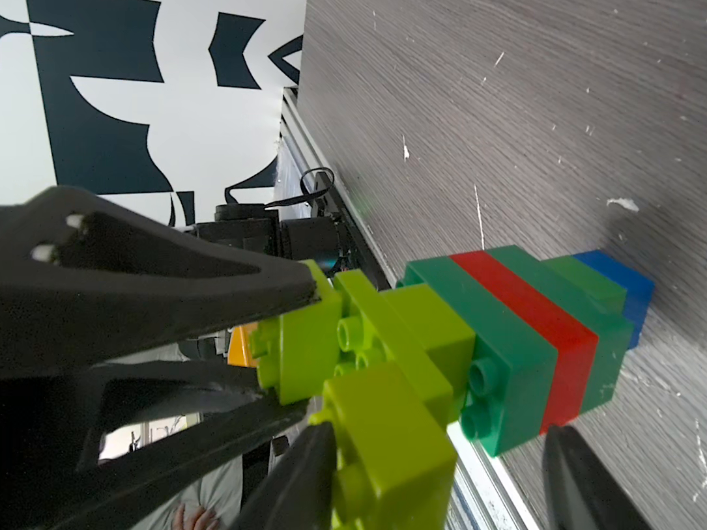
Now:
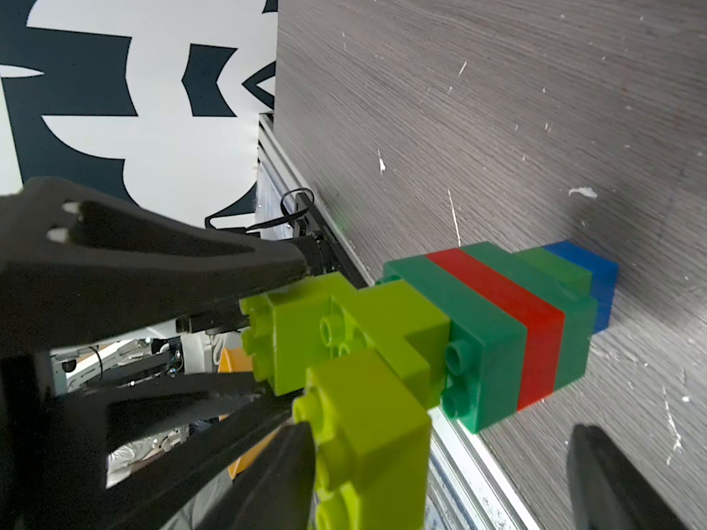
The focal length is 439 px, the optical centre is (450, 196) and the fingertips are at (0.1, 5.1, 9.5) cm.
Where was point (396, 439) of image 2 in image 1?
[418, 476]
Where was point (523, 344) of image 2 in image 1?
[552, 368]
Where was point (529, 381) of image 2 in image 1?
[554, 404]
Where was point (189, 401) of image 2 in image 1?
[190, 390]
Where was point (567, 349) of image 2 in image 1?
[597, 372]
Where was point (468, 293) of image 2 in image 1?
[495, 306]
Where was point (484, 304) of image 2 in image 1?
[512, 319]
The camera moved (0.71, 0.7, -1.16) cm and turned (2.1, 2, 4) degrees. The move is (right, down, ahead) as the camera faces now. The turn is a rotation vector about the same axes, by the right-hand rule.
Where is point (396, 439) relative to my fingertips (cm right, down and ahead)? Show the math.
Same point in image 1: (418, 476)
Lens distortion: small
With the camera's turn undone = (418, 476) rotated by (-2.1, -2, -4) degrees = (422, 502)
Parallax in y = 502 - 439 = 63 px
Pixels from centre = 502 - 196 = 306 px
Depth = (focal length * move down - pixels from centre * move ahead) / parallax = (439 * 0.7 - 306 * (-1.16)) / 63 = (307.3 - (-354.96)) / 63 = 662.26 / 63 = 10.5 cm
Right of the camera: about -1.3 cm
Down from the camera: about 5.4 cm
From the fingertips = (right, down, depth) - fingertips = (-1.3, 5.4, 10.5) - (0.1, 5.1, 9.5) = (-1.4, 0.3, 1.0) cm
If I closed now, would that point be between the fingertips? maybe
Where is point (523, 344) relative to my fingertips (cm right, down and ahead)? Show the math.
Same point in image 1: (552, 368)
Lens distortion: small
With the camera's turn undone = (552, 368) rotated by (-2.1, -2, -4) degrees = (550, 378)
Parallax in y = 378 - 344 = 34 px
Pixels from centre = 378 - 196 = 182 px
Depth = (focal length * move down - pixels from centre * move ahead) / parallax = (439 * 0.7 - 182 * (-1.16)) / 34 = (307.3 - (-211.12)) / 34 = 518.42 / 34 = 15.2 cm
Right of the camera: about 2.5 cm
Down from the camera: about 4.8 cm
From the fingertips = (right, down, depth) - fingertips = (2.5, 4.8, 15.2) - (0.1, 5.1, 9.5) = (2.4, -0.3, 5.7) cm
If I closed now, would that point be between the fingertips? no
